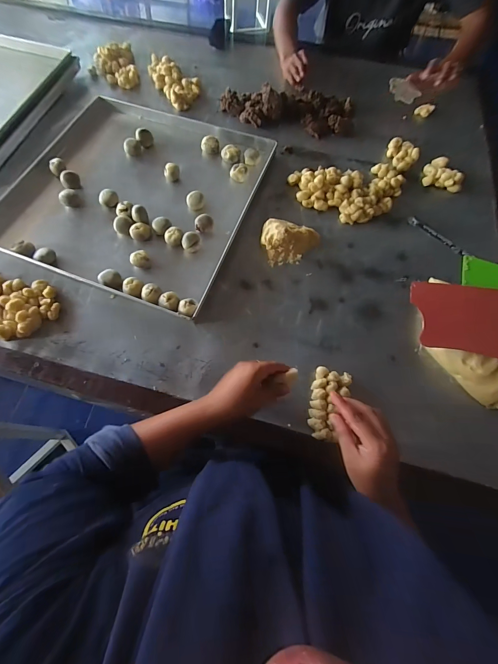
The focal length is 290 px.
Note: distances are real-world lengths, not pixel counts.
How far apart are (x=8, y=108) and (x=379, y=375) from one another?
1.084 meters

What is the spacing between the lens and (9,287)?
0.529 m

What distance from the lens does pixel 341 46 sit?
1.006 metres

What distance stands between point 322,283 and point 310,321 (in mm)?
90

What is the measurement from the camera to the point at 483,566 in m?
0.507

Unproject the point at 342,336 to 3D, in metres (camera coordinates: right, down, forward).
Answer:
(0.170, 0.006, 0.557)

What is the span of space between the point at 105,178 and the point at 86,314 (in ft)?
1.133

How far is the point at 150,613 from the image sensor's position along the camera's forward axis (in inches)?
6.94

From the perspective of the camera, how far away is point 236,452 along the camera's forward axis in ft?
1.376

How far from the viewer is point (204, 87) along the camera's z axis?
0.802 m

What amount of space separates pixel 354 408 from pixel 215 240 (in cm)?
42.5

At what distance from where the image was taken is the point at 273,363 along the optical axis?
0.437 meters

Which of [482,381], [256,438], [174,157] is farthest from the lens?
[174,157]

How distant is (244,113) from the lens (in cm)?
76.2

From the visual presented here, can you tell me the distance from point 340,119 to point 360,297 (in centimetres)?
50.8

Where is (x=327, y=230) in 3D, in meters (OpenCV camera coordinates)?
(0.174, -0.231, 0.664)

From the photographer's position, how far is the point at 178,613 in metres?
0.180

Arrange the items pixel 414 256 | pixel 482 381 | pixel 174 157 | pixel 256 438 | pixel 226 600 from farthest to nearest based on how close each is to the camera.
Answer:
1. pixel 174 157
2. pixel 414 256
3. pixel 482 381
4. pixel 256 438
5. pixel 226 600

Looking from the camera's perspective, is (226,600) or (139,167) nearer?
(226,600)

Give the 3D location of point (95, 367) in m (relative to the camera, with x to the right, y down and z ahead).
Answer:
(-0.272, 0.061, 0.499)

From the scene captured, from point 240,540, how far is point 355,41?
1411 millimetres

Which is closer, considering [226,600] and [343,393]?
[226,600]

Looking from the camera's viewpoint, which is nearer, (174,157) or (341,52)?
(174,157)
